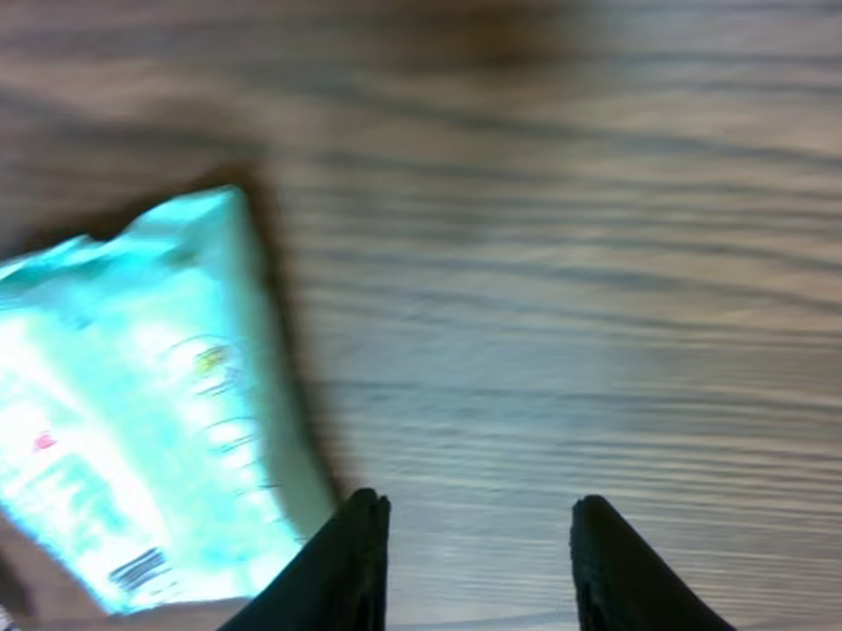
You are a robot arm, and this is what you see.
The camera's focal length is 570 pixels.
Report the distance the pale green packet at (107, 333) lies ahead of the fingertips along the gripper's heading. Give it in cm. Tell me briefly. Estimated 2.0 centimetres.
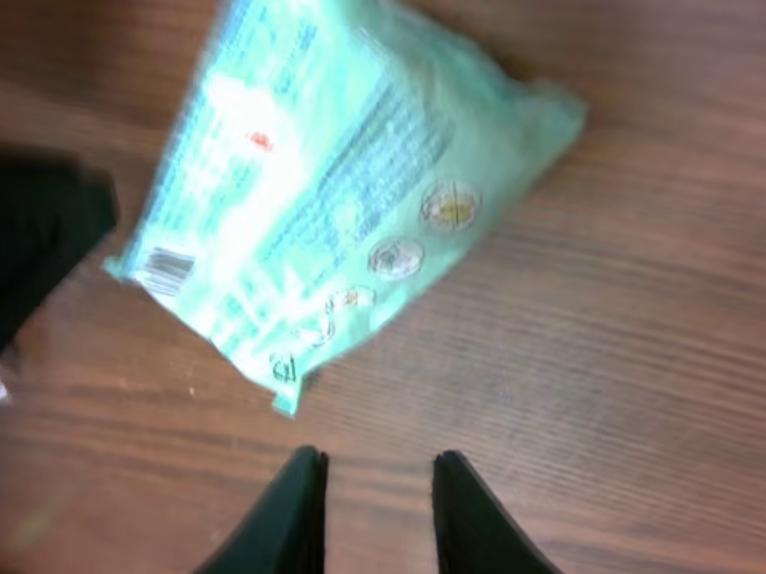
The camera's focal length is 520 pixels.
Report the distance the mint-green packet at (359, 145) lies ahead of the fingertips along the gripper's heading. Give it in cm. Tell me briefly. Estimated 3.9 centimetres.
